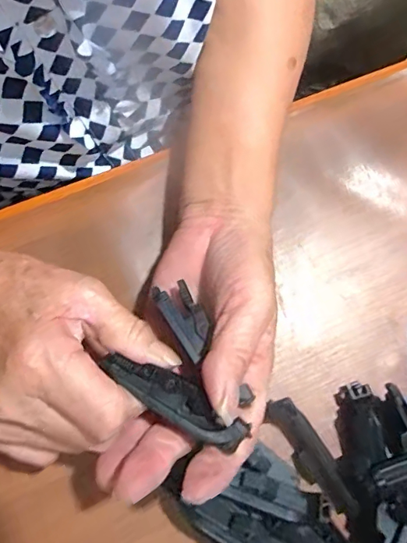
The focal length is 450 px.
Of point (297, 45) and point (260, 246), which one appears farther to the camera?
point (297, 45)

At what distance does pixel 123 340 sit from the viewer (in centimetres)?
22.4

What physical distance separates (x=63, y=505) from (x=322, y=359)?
0.183m

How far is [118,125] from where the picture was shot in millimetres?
309

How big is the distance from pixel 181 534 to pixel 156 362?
0.414ft

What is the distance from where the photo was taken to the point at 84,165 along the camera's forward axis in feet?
1.082

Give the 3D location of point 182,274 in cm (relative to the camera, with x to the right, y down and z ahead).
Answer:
(-1.2, 0.1, 26.0)

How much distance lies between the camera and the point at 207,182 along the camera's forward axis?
0.907ft

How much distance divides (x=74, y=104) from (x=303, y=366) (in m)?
0.229

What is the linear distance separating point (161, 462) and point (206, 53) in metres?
0.246

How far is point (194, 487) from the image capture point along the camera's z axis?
203mm

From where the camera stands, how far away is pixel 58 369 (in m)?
0.194

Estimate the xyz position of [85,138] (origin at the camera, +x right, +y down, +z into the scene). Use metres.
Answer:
(-0.082, -0.093, 0.301)

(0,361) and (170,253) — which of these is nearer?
(0,361)

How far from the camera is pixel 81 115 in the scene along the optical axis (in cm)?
28.8

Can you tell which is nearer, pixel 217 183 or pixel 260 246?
pixel 260 246

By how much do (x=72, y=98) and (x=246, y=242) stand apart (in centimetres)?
14.8

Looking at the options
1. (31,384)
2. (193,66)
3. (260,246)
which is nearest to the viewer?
(31,384)

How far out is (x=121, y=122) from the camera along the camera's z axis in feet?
1.009

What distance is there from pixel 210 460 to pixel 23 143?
222 millimetres

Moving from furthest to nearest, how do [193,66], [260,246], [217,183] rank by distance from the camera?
[193,66]
[217,183]
[260,246]

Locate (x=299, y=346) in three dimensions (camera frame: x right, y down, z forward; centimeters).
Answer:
(6.3, 4.8, 31.4)

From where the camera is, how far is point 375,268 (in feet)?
1.076
